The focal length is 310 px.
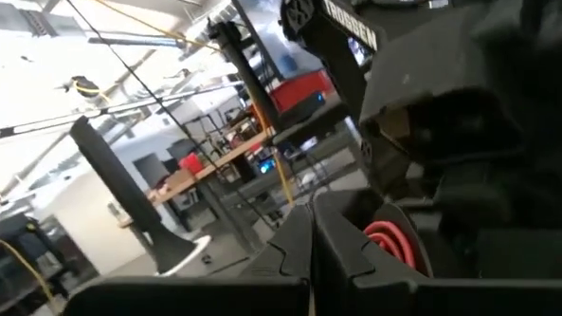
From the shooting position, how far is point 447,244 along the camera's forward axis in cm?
11.6

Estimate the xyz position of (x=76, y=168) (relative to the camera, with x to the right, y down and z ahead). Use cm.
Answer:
(-342.7, 17.6, 512.3)

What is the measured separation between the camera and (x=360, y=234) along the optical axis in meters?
0.08

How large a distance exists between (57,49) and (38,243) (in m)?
2.10

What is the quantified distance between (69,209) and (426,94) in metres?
6.22

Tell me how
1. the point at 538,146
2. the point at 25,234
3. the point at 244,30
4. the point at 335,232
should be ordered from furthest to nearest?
1. the point at 25,234
2. the point at 244,30
3. the point at 538,146
4. the point at 335,232

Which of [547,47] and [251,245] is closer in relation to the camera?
[547,47]

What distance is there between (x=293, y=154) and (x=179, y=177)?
1948 millimetres

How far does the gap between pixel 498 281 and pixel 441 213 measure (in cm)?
9.8

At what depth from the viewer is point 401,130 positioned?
116 mm

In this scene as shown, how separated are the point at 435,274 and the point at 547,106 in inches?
2.57

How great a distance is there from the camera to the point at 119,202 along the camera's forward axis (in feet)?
5.80

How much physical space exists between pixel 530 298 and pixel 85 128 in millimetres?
2029

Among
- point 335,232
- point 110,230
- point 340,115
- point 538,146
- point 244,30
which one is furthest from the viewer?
point 110,230

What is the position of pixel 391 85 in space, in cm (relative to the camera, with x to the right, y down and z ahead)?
(4.0, -2.6, 11.0)

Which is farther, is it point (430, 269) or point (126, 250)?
point (126, 250)

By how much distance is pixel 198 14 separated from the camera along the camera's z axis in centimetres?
454.3

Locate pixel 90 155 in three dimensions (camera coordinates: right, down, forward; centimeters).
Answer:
(-106.4, -1.5, 171.2)

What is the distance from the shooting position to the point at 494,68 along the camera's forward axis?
0.286 ft

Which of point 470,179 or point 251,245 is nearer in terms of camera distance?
point 470,179

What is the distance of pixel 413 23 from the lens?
25.2 cm

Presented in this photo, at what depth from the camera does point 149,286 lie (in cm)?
3.3

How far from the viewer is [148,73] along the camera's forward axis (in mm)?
4925
